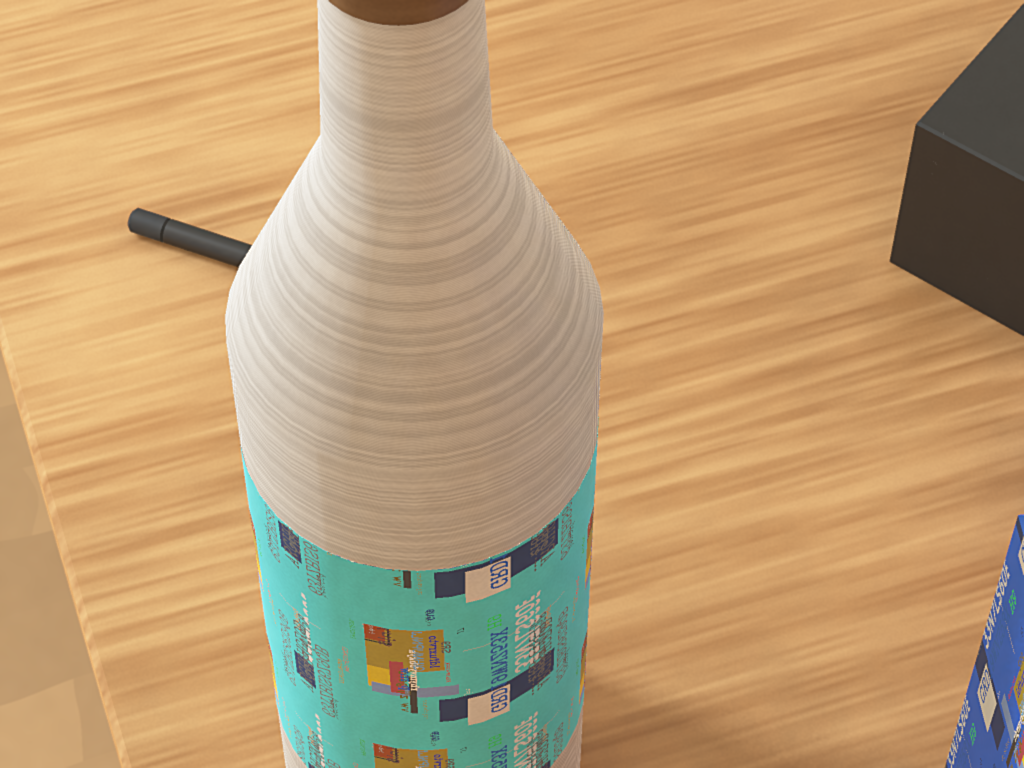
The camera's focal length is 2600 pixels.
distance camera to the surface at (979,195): 72.4 centimeters
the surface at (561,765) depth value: 63.5 centimeters
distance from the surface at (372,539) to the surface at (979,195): 27.0 centimeters
